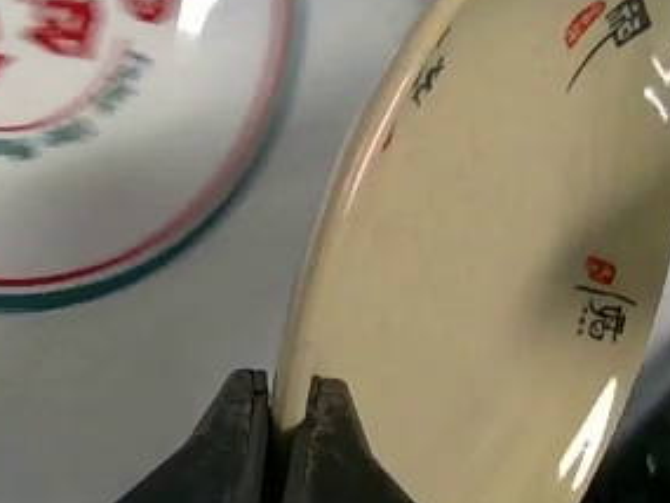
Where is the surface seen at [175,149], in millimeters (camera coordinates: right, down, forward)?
(-51, -33, 299)

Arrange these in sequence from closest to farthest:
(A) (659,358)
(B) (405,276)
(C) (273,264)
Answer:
(B) (405,276) < (C) (273,264) < (A) (659,358)

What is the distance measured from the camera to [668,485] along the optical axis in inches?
22.49

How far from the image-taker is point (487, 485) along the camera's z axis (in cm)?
21.2

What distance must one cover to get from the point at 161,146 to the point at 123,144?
1.3cm

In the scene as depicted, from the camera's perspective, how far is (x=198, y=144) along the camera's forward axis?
30.3cm

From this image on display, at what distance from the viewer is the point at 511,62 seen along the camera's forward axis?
17.5 centimetres

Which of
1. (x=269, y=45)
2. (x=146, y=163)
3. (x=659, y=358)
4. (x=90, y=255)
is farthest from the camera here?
(x=659, y=358)

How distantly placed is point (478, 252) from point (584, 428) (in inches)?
2.70

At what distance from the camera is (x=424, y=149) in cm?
16.4

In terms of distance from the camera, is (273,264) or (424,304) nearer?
(424,304)

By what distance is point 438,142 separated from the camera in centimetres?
16.7

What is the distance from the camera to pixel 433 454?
194 millimetres

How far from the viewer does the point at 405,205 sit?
6.47 inches

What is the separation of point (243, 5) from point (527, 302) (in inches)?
6.13

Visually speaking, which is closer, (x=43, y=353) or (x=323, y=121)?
(x=43, y=353)

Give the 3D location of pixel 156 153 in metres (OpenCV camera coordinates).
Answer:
(-0.057, -0.031, 0.296)

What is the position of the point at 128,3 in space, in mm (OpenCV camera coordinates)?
(-64, -77, 290)

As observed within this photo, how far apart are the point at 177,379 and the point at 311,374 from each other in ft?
0.733

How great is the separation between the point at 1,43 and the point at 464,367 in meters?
0.162

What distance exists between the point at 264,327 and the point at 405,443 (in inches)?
7.44

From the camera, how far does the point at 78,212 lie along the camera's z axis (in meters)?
0.277
